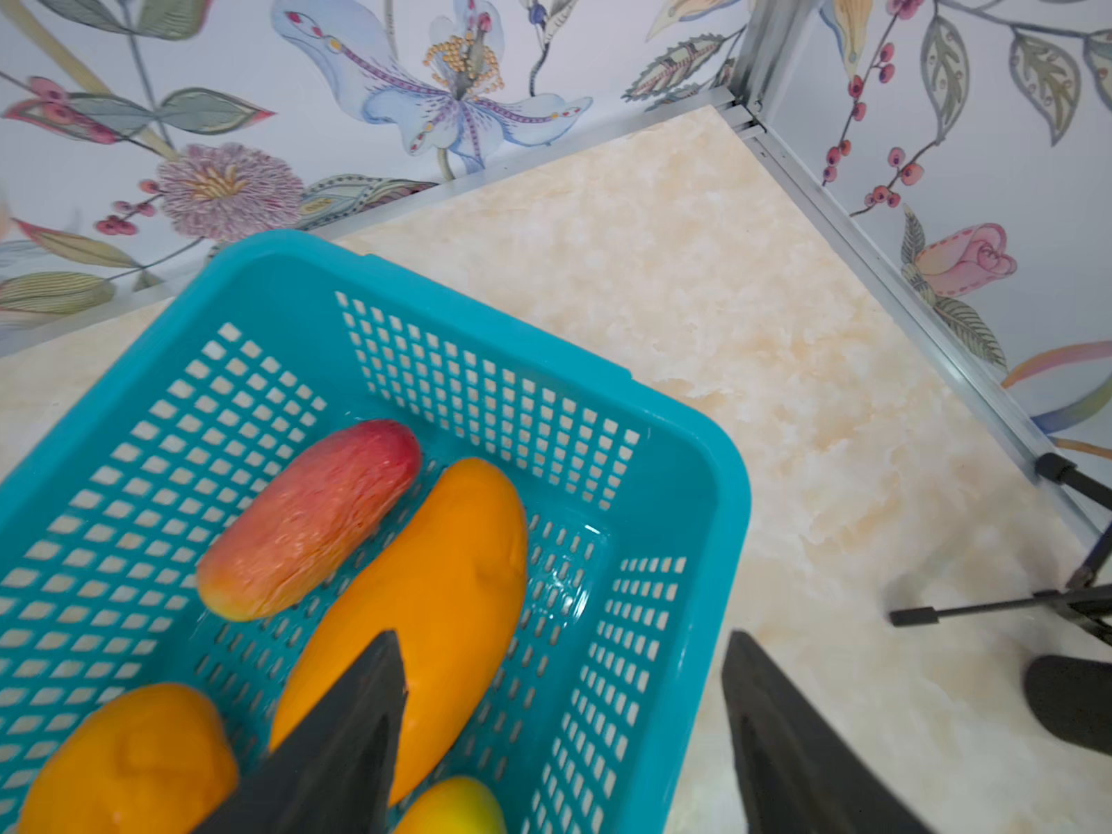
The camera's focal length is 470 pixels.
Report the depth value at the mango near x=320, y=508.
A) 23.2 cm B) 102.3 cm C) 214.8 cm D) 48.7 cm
A) 23.2 cm
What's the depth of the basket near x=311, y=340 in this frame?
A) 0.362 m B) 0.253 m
B) 0.253 m
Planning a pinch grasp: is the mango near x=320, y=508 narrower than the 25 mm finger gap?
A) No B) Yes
A) No
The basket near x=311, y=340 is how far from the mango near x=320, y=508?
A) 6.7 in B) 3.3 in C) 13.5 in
B) 3.3 in
